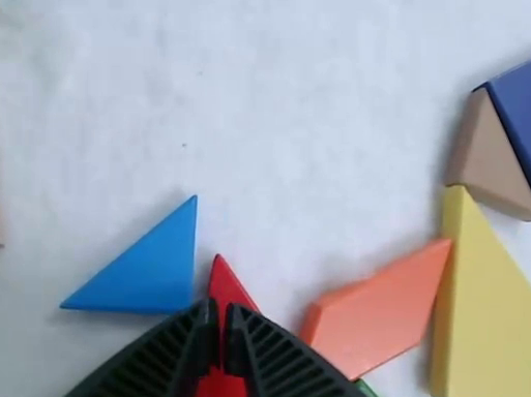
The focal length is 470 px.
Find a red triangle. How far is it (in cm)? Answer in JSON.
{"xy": [222, 279], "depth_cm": 13.3}
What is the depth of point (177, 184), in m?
0.139
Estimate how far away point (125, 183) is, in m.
0.136
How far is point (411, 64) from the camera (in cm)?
15.4
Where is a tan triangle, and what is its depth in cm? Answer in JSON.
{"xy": [489, 168], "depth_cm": 14.9}
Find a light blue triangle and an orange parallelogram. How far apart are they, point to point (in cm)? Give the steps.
Light blue triangle: at (142, 277), depth ≈ 12.6 cm
Orange parallelogram: at (375, 308), depth ≈ 13.8 cm
Gap in the image plane ≈ 6.7 cm
Depth gap = 13.8 − 12.6 = 1.2 cm
Straight-line distance = √(gap in the image plane² + depth gap²) = √(6.7² + 1.2²) = 6.8 cm
